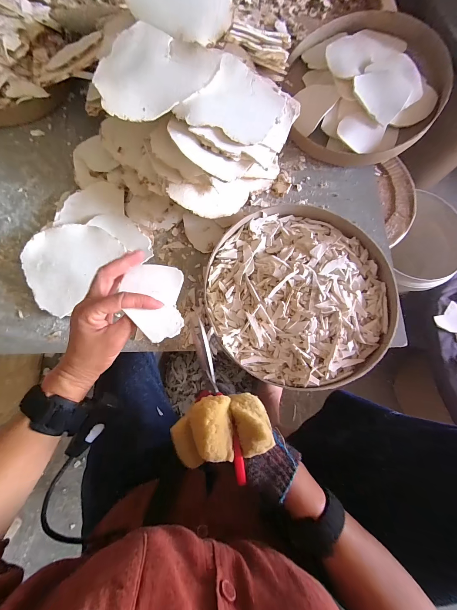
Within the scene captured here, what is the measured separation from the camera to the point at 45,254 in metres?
0.412

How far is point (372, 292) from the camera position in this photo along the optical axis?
1.381 feet

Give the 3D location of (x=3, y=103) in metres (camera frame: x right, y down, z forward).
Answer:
(-0.424, -0.378, 0.479)

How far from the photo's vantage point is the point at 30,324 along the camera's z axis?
1.343ft

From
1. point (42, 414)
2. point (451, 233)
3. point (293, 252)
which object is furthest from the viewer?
point (451, 233)

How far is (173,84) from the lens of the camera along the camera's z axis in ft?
1.200

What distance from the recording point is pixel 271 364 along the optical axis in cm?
39.2

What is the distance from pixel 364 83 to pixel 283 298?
42.9 centimetres

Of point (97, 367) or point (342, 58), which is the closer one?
point (97, 367)

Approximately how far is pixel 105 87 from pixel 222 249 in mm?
275

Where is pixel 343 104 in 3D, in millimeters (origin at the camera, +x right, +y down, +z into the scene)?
(218, -381, 483)

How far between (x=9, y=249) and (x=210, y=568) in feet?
1.748

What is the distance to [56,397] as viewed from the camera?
10.34 inches

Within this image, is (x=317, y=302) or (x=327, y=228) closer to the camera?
(x=317, y=302)

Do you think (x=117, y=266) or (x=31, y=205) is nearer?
(x=117, y=266)

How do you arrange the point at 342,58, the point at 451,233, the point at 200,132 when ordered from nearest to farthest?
the point at 200,132 < the point at 342,58 < the point at 451,233

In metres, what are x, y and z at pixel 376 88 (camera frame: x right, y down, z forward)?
(0.270, -0.396, 0.465)

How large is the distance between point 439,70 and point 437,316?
0.533m

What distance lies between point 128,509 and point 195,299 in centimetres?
30.5

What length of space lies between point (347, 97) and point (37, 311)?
0.672m

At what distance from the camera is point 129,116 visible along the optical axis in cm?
35.7

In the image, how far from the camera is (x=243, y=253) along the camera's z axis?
43.8cm

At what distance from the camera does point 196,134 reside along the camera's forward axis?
0.367 m
